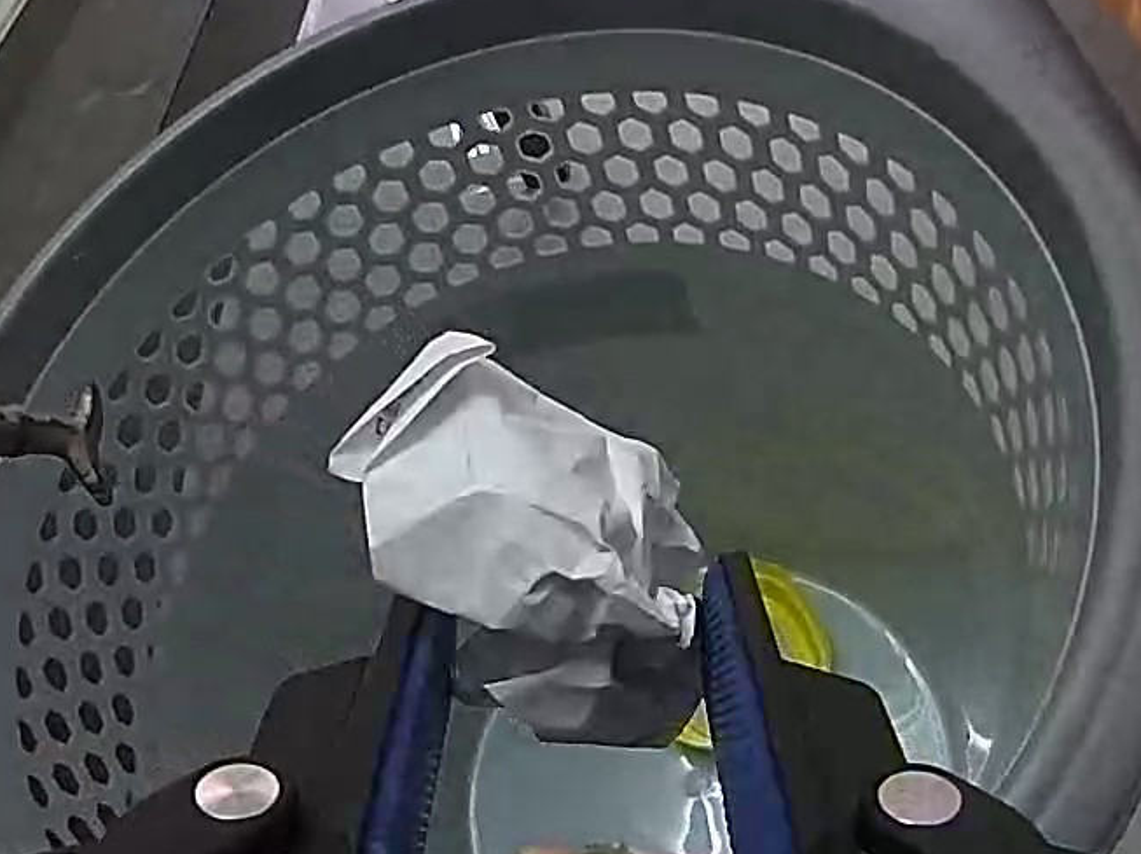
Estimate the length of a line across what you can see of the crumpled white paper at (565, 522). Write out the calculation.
True size ~ 2.7 cm
Edges: (463, 635), (638, 442)
Apparent size = sqrt((638 - 463)**2 + (635 - 442)**2) = 261 px
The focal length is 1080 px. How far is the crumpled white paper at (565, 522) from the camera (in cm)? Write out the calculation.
Distance from the camera = focal length * true size / apparent size = 1080 * 2.7 / 261 = 11.2 cm
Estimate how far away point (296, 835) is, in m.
0.075
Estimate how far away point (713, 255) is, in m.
0.298
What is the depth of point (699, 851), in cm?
34.2
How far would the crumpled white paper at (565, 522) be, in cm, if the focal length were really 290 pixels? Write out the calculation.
Distance from the camera = focal length * true size / apparent size = 290 * 2.7 / 261 = 3.0 cm
